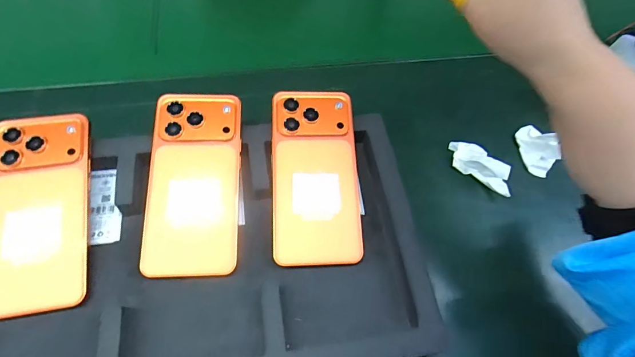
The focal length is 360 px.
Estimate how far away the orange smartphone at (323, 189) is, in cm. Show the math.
Opposite edges: (316, 92), (318, 265)
Real size across the line of sight: about 15.7 cm
Apparent size = sqrt((318 - 316)^2 + (265 - 92)^2) = 173 px
Depth = focal length * real size / apparent size = 360 * 15.7 / 173 = 32.7 cm
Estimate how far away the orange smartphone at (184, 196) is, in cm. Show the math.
Opposite edges: (194, 94), (188, 276)
Real size across the line of sight: about 15.9 cm
Apparent size = sqrt((194 - 188)^2 + (276 - 94)^2) = 182 px
Depth = focal length * real size / apparent size = 360 * 15.9 / 182 = 31.5 cm
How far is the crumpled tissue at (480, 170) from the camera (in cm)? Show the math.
Opposite edges: (447, 147), (507, 180)
Real size across the line of sight: about 6.8 cm
Apparent size = sqrt((507 - 447)^2 + (180 - 147)^2) = 68 px
Depth = focal length * real size / apparent size = 360 * 6.8 / 68 = 36.0 cm
